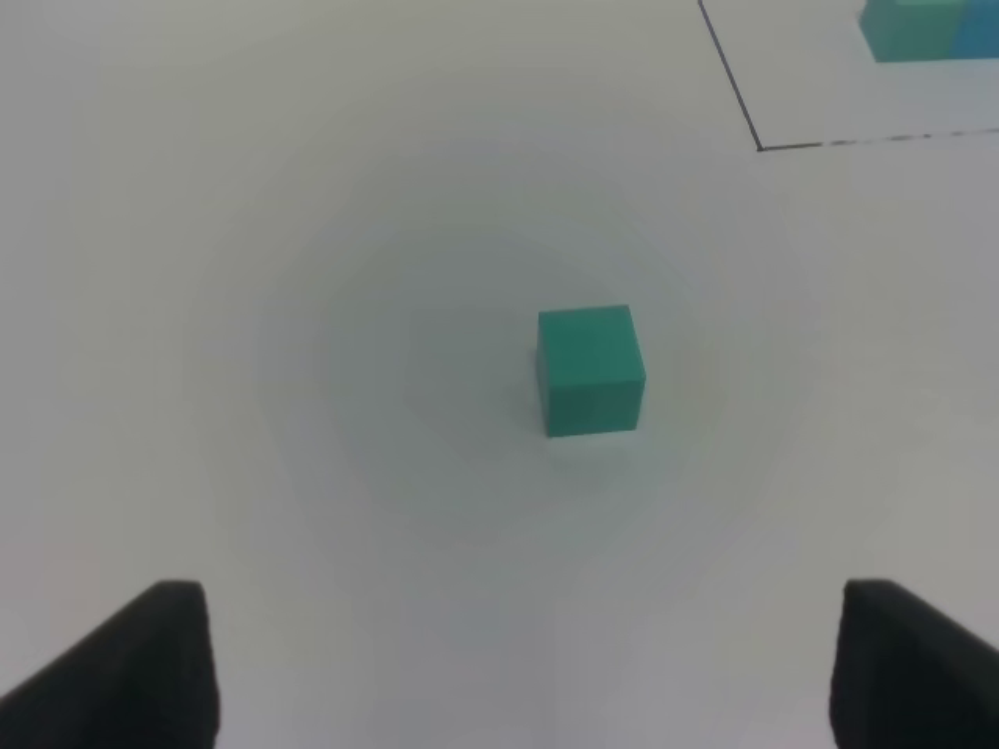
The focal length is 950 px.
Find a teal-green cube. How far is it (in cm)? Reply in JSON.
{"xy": [590, 370], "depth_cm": 39.5}
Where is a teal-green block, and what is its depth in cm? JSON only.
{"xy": [903, 30], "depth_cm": 56.9}
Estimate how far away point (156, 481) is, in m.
0.41
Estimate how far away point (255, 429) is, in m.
0.43
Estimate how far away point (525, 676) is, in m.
0.36
